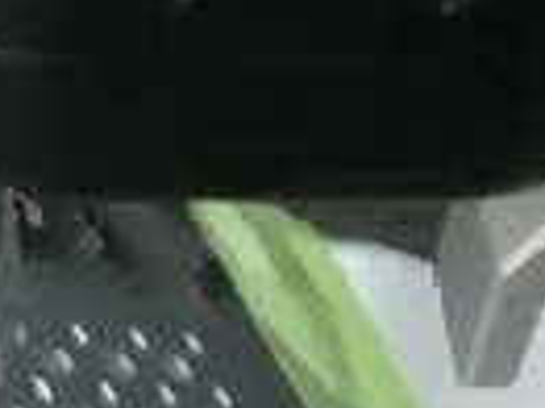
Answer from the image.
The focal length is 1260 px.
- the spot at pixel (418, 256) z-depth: 46 centimetres
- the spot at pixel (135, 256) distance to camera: 37 centimetres
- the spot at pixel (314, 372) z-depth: 38 centimetres
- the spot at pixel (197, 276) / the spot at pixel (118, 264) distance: 3 centimetres
